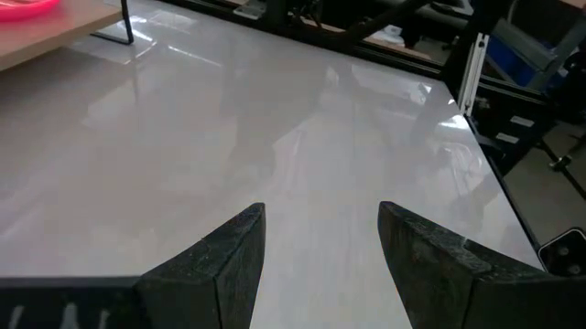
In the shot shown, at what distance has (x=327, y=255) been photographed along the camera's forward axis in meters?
0.229

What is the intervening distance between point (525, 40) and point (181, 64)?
2.402 m

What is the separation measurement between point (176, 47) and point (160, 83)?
0.113 meters

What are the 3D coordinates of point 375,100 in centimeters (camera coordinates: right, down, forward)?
(12.2, -10.2, 44.9)

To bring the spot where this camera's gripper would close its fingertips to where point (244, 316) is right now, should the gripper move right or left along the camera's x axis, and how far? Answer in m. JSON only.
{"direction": "left", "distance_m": 0.024}

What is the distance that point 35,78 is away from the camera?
0.313m

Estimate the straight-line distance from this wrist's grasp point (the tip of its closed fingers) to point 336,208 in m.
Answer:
0.160

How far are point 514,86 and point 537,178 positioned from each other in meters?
1.934

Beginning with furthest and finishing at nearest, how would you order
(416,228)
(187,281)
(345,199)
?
(345,199) > (416,228) > (187,281)

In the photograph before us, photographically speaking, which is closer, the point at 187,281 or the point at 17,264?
the point at 187,281

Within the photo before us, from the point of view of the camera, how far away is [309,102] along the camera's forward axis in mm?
398

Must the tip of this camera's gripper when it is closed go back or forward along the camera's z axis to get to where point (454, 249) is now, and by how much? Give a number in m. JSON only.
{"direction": "back", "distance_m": 0.041}

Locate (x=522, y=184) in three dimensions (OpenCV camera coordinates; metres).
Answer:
(1.521, 0.111, 1.968)

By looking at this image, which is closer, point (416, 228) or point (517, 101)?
point (416, 228)

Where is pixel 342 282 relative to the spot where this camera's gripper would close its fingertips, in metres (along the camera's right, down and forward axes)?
(0.024, 0.064, 0.104)

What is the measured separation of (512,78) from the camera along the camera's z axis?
7.112 ft

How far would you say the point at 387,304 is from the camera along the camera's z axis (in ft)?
0.685

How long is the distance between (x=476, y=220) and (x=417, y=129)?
0.518 feet

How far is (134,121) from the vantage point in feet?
0.974

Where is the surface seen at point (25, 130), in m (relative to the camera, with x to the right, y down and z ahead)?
(-0.236, -0.033, 0.257)

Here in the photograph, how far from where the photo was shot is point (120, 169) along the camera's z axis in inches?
9.76

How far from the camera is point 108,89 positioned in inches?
12.86

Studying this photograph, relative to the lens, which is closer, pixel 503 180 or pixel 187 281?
pixel 187 281

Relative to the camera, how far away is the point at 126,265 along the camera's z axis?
0.626 feet

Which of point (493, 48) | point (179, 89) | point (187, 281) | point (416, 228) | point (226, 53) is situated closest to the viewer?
point (187, 281)

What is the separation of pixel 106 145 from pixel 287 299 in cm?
20.7

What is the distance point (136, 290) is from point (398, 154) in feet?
1.138
